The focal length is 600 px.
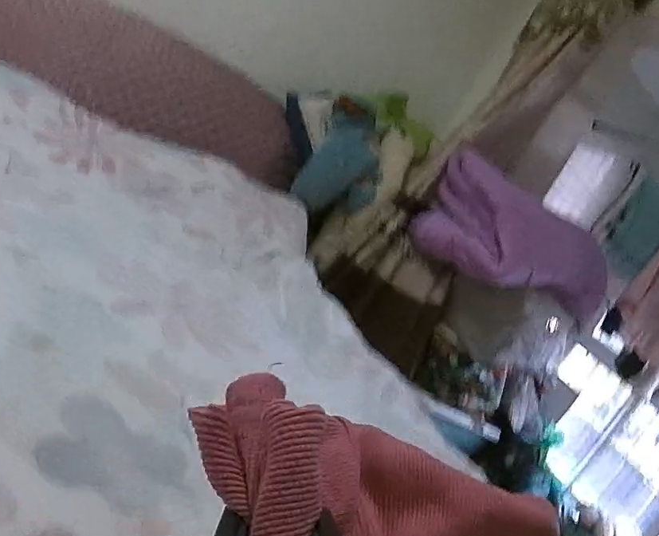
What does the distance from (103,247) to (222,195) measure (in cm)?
74.0

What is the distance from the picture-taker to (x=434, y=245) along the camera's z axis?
2057mm

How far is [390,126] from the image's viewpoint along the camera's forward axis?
8.248 feet

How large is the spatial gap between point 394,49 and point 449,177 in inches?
31.74

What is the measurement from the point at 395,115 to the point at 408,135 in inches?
5.81

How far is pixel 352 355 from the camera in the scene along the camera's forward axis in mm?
1325

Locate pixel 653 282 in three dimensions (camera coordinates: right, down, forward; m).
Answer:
(1.305, 0.007, 2.150)

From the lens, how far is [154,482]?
543 mm

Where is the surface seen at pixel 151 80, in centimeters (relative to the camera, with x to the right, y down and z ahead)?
(-60.6, -67.7, 195.8)

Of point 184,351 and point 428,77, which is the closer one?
point 184,351

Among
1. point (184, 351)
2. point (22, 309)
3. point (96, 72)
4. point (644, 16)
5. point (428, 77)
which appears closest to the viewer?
point (22, 309)

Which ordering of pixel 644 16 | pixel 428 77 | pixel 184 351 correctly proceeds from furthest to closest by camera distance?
pixel 428 77
pixel 644 16
pixel 184 351

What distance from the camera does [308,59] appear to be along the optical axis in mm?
2408

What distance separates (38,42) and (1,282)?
137.2cm

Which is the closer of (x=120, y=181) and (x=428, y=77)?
(x=120, y=181)

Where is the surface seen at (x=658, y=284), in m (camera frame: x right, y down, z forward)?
(1.331, 0.012, 2.145)

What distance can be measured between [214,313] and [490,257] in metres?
1.09

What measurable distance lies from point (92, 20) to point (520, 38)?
180.0 centimetres

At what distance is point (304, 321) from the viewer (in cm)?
138.7

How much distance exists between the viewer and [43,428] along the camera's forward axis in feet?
1.67

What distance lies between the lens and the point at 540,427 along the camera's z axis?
2.54m

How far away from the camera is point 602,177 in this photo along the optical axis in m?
3.00

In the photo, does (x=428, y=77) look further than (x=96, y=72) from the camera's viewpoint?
Yes
